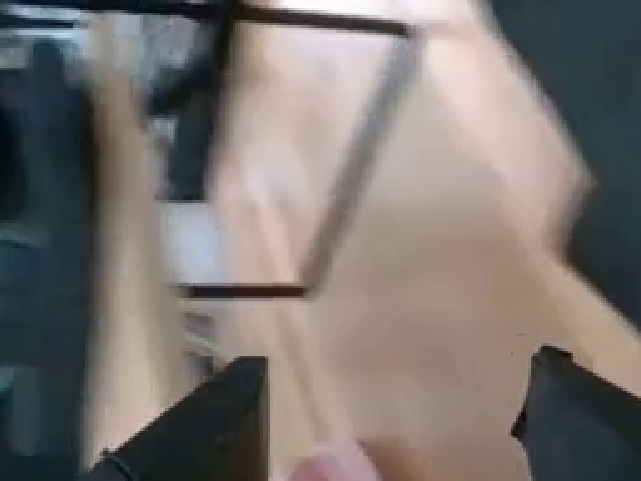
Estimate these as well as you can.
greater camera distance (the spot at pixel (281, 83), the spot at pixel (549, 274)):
The spot at pixel (281, 83).
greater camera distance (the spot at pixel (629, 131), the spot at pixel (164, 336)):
The spot at pixel (164, 336).
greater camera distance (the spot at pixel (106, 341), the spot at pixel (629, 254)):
The spot at pixel (106, 341).
